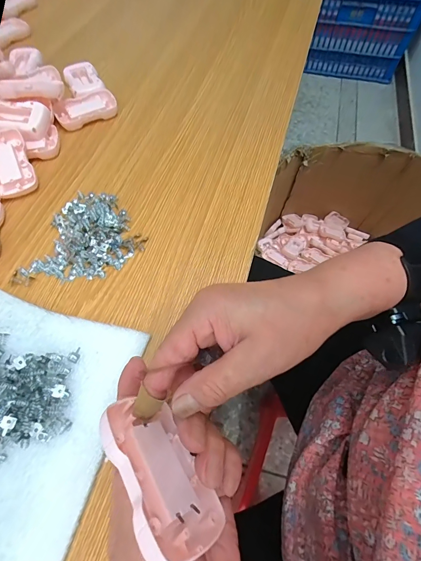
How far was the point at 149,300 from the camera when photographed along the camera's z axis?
31.8cm

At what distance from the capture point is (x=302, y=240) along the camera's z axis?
105.4cm

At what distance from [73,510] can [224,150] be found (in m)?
0.42

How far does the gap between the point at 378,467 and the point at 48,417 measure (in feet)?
0.86

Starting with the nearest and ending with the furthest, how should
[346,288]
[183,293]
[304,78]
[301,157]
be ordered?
[346,288] < [183,293] < [301,157] < [304,78]

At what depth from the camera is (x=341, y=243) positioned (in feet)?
3.50

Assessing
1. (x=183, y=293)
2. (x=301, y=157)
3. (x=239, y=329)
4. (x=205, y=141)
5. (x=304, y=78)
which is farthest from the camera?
(x=304, y=78)

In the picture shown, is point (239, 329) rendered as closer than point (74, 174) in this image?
Yes

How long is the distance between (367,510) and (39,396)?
10.71 inches

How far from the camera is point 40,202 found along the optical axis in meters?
0.38

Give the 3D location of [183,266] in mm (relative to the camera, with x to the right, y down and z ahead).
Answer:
(-30, -16, 337)

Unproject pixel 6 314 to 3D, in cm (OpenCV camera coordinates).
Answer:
(-20.0, 3.3, 29.9)

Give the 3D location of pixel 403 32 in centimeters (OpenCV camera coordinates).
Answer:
(85.1, -110.1, 136.6)

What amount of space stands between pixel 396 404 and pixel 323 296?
13.2cm

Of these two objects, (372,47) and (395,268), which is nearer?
(395,268)

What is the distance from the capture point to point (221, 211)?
0.38m

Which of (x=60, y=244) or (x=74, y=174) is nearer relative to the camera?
(x=60, y=244)

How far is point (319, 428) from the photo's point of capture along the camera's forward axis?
32.9 cm

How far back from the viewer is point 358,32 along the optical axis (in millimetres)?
1405

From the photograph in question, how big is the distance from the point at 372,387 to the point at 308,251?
0.76 m

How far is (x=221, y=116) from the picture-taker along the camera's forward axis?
0.46m

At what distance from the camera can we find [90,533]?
23.1 cm

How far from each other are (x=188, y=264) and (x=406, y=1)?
1606 mm
